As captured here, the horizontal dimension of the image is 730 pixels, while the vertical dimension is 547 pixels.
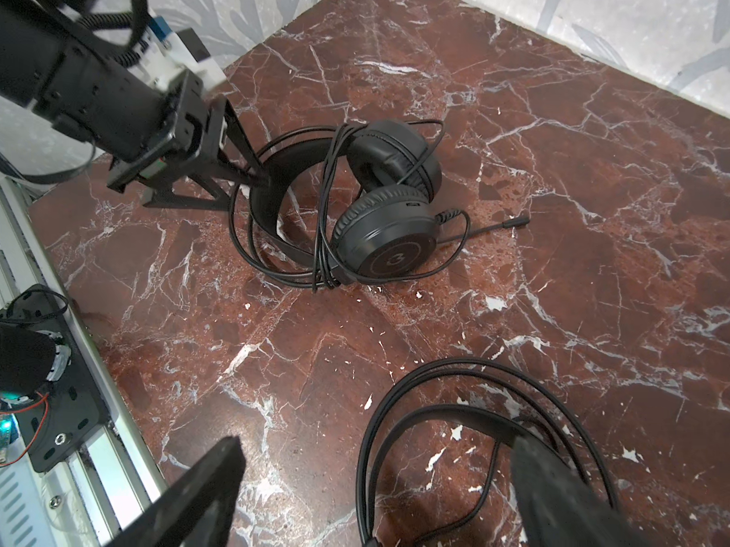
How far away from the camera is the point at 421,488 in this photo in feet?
0.861

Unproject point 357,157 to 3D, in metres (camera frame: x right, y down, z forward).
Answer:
(-0.007, -0.107, 0.305)

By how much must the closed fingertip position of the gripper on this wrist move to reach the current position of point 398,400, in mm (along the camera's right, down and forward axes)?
(31, 62, 197)

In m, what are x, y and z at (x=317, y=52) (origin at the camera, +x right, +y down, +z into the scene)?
(-0.076, -0.338, 0.507)

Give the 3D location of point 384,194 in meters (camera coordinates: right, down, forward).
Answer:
(0.017, -0.063, 0.263)

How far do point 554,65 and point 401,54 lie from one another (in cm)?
22.3

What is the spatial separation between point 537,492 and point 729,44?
0.570 m

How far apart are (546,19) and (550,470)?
24.77 inches

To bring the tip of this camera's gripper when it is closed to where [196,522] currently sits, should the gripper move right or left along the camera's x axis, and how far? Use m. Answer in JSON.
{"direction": "left", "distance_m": 0.040}

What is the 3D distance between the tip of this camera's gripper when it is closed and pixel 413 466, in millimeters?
210

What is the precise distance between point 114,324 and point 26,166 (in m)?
0.336

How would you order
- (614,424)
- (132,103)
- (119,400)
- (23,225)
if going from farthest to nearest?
(23,225) → (119,400) → (614,424) → (132,103)

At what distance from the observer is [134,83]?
22.4 cm

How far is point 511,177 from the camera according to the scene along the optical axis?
1.218 ft

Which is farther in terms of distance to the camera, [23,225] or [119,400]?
[23,225]

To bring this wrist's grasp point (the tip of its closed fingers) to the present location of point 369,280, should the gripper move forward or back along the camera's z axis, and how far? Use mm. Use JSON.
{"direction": "forward", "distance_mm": 195}

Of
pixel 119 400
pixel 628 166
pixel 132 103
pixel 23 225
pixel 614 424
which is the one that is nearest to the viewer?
pixel 132 103

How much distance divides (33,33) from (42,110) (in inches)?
1.56

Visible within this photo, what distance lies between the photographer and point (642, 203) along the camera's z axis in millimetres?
337

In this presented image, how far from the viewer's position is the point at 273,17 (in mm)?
598

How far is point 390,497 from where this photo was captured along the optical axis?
0.263 m

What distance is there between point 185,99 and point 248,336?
0.211 meters

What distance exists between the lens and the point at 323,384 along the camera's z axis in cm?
30.6

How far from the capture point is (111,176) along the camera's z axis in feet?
0.833

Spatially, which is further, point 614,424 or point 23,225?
point 23,225

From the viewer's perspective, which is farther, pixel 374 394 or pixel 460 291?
pixel 460 291

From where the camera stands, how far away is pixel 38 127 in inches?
18.51
